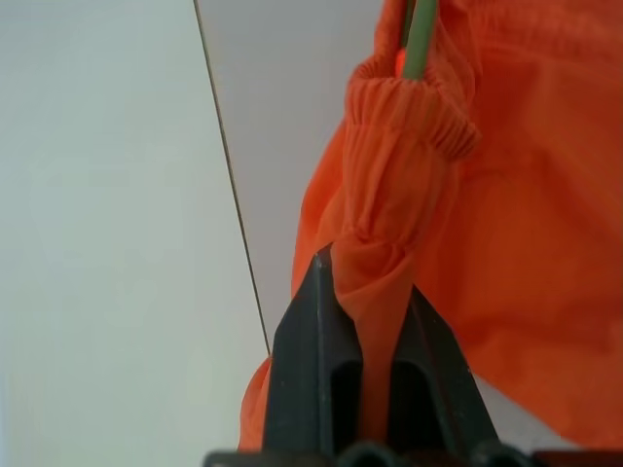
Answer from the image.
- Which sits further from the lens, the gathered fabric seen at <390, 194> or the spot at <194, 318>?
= spot at <194, 318>
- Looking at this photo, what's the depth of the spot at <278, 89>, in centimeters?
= 33.8
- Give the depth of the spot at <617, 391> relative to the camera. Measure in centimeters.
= 18.9
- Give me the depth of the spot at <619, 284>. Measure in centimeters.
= 19.5
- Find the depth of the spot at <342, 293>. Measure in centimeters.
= 6.4
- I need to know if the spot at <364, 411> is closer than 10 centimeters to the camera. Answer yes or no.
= Yes.
